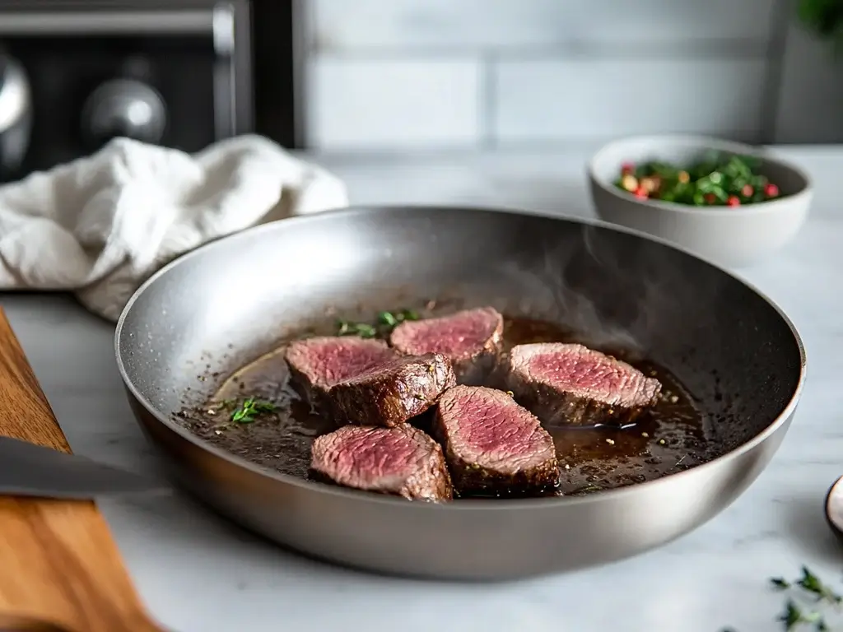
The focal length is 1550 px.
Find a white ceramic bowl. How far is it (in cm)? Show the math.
Pixel: (698, 221)
Endpoints: (589, 174), (803, 221)
Size in the image = √((803 - 589)² + (221 - 174)²) = 219 px
Physical size ≈ 11.3 cm
Depth = focal length · physical size / size in the image = 1550 · 11.3 / 219 = 80.0 cm
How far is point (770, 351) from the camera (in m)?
0.672
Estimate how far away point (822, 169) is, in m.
0.948
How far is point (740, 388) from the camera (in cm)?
68.1
